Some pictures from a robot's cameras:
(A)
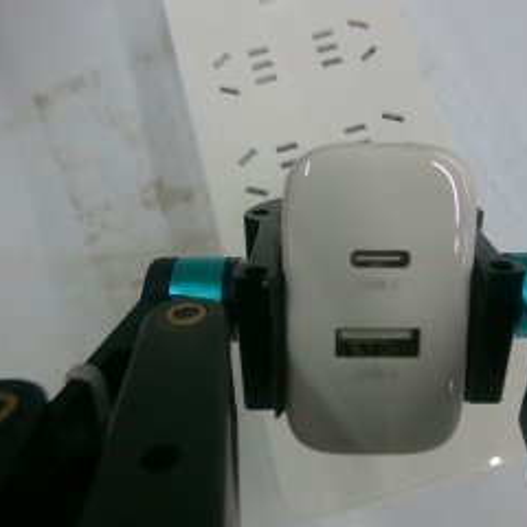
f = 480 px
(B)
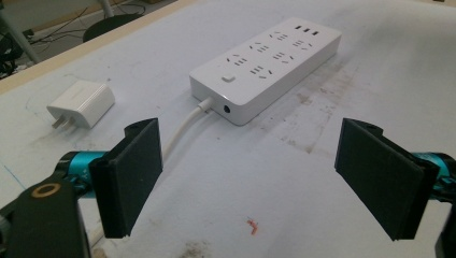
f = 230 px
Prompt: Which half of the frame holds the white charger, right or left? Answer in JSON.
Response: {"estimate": "left"}

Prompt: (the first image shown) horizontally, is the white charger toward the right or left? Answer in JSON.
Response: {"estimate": "right"}

